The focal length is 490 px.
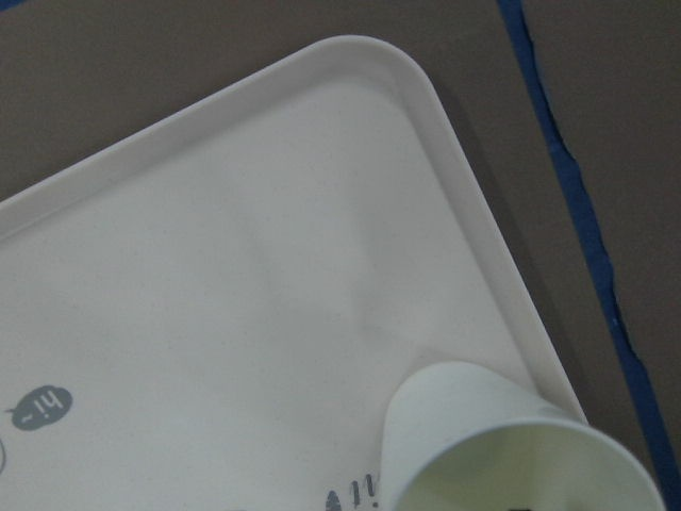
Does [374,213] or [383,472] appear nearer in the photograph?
[383,472]

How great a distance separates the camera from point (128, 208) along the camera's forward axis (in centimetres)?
20.3

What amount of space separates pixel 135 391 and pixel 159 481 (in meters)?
0.04

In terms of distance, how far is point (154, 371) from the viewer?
20.9 cm

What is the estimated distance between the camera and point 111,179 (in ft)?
0.66

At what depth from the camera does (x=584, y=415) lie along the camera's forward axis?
8.29 inches

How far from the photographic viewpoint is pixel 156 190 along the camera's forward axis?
0.665 feet

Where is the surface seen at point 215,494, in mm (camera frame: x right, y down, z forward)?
(-54, 102, 214)

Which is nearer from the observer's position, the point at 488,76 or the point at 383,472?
the point at 383,472

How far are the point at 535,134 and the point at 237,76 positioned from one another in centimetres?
12.4

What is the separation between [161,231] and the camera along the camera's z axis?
0.20m

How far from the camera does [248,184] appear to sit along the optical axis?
203 millimetres

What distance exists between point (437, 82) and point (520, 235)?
7.2 centimetres

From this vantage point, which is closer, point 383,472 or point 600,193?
point 383,472

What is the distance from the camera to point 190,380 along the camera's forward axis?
0.21 m

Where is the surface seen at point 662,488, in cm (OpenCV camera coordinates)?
(14.3, 10.2, 21.8)

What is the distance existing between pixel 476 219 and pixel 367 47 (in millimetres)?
80

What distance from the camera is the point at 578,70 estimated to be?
0.660 ft

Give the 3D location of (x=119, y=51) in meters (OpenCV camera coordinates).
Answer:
(-0.089, -0.083, 0.198)

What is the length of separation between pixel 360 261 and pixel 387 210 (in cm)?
2.4

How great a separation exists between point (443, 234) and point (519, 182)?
3.8 centimetres
